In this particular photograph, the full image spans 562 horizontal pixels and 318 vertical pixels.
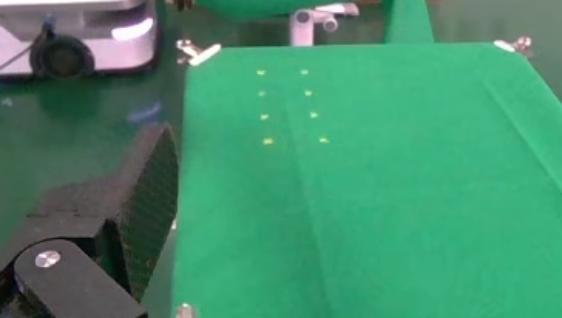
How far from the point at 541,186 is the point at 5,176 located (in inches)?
51.73

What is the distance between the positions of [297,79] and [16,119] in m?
1.126

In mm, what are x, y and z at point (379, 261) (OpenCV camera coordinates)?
(106, 108, 721)

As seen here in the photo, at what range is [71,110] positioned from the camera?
1891 millimetres

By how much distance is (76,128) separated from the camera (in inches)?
71.67

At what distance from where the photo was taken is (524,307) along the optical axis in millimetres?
662

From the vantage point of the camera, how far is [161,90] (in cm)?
194.0

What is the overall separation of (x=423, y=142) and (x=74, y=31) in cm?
128.3

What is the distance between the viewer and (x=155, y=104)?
1885mm

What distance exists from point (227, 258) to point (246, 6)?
0.800 meters

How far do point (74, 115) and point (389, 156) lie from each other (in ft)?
4.035

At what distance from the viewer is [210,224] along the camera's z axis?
0.768m

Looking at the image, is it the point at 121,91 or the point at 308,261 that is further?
the point at 121,91

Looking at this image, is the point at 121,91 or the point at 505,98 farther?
the point at 121,91

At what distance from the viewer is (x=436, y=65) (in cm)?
104.8

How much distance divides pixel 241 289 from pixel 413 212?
220mm

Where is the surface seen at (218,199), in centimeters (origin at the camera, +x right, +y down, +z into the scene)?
(-7.0, 4.6, 79.7)

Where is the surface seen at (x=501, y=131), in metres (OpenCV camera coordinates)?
(0.301, -0.037, 0.898)

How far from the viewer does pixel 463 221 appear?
76.4 cm

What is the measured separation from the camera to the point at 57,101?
1.932 metres

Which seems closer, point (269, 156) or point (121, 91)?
point (269, 156)
